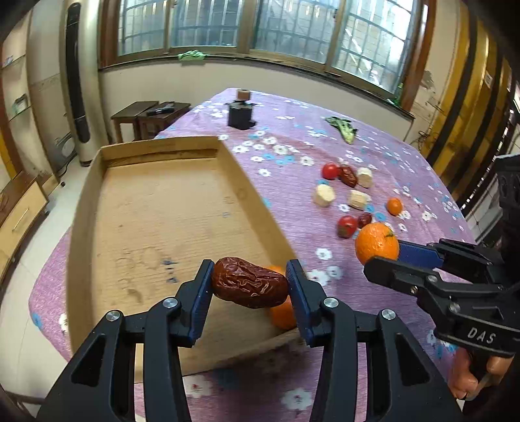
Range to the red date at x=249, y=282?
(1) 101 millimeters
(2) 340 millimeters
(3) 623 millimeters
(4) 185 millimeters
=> 1
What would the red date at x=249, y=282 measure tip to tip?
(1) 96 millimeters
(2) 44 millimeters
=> 2
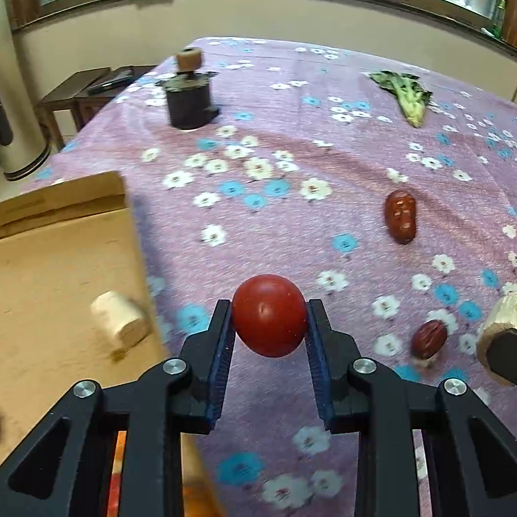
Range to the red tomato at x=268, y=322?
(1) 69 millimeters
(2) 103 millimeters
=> 2
